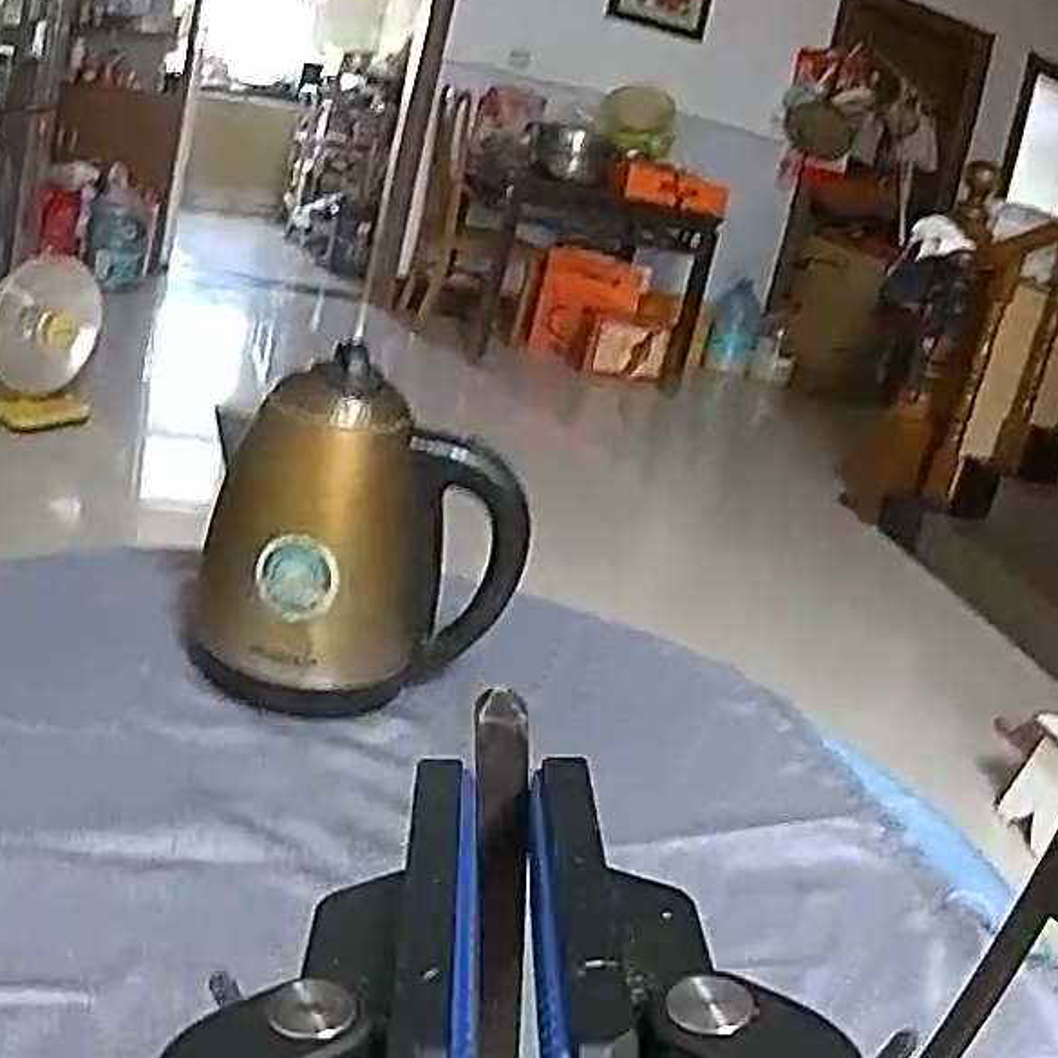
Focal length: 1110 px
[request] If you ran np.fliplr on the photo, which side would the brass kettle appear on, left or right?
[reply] right
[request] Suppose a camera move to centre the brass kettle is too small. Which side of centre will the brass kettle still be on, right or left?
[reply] left
